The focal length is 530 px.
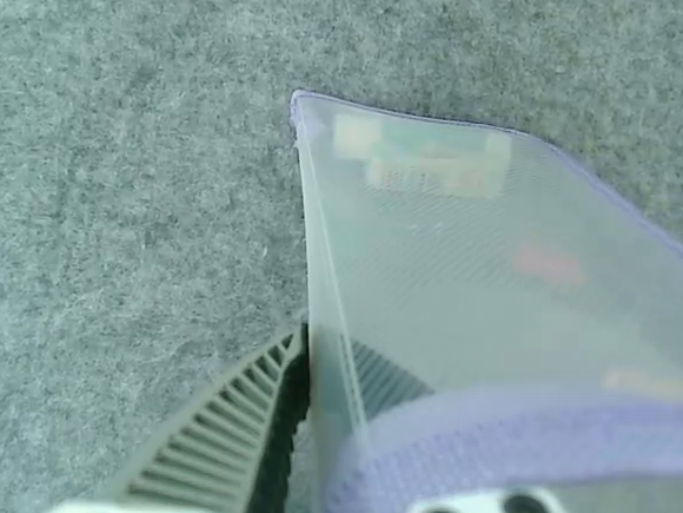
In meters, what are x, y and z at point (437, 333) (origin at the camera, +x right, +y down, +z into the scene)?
(0.030, 0.024, 0.168)

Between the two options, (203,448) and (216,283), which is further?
(216,283)

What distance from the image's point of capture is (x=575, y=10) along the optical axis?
24.6 cm

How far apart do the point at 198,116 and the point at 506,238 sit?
131mm

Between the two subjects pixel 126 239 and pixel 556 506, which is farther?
pixel 126 239

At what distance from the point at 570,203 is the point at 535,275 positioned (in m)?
0.050

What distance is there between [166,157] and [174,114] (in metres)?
0.017

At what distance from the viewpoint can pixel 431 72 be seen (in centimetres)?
23.8

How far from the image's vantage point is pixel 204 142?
0.218 meters

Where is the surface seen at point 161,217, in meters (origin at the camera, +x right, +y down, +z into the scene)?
(-0.073, -0.016, 0.219)

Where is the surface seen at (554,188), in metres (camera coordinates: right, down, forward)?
(0.091, -0.029, 0.231)

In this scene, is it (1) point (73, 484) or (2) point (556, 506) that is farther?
(1) point (73, 484)

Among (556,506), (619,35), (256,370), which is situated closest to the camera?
(556,506)

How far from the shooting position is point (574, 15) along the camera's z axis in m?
0.246

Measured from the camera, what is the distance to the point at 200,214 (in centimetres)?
22.2

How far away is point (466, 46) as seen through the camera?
0.240m

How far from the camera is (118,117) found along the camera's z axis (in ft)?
0.693

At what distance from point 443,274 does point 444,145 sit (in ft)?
0.205

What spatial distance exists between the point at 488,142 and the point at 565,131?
47 mm

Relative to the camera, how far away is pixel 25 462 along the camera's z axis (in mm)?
215

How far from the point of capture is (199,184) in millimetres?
220

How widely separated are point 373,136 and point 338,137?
14 mm

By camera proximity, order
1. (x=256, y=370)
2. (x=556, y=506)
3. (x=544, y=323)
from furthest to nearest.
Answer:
(x=544, y=323)
(x=256, y=370)
(x=556, y=506)
